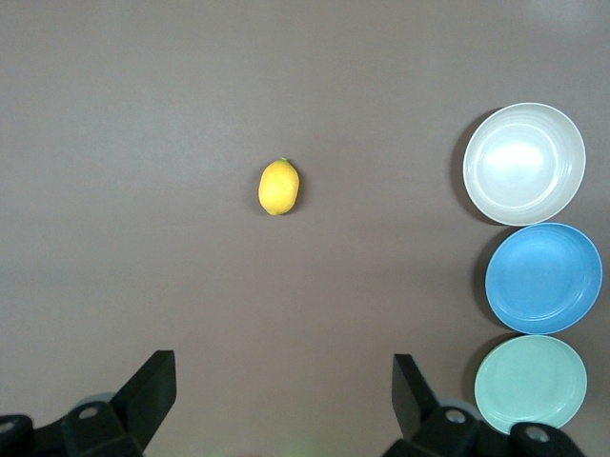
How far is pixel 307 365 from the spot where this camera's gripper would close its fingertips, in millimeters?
547

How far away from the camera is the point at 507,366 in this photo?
2.206ft

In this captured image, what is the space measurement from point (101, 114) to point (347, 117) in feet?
1.348

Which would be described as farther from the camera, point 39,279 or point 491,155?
point 39,279

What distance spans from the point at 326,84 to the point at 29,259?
605mm

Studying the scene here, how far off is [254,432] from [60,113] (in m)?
0.668

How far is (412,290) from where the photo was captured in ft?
2.154

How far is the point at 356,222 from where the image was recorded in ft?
2.093

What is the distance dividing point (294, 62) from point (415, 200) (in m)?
0.303

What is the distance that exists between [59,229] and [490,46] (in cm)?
79.1

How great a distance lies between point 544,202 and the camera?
617mm

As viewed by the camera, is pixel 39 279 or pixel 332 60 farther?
pixel 39 279

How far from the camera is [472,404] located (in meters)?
0.689

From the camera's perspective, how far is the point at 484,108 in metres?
0.607

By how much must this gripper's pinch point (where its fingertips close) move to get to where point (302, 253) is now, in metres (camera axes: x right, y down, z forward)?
(0.001, -0.025, 0.483)

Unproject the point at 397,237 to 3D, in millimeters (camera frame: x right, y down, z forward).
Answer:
(156, 9, 642)

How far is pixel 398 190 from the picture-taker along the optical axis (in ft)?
2.065

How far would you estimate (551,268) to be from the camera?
2.103 feet

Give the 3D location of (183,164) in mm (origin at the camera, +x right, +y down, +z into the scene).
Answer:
(-211, -116, 625)

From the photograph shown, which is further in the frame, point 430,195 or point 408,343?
point 408,343

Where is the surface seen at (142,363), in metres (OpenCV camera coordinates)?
(-0.308, 0.243, 0.682)

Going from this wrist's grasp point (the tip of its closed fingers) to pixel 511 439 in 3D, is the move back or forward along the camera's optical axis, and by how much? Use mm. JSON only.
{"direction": "back", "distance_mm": 67}

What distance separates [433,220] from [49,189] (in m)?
0.666

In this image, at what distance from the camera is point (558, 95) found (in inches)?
23.72

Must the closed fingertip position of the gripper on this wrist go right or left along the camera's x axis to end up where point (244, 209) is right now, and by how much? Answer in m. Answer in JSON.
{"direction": "left", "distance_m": 0.099}
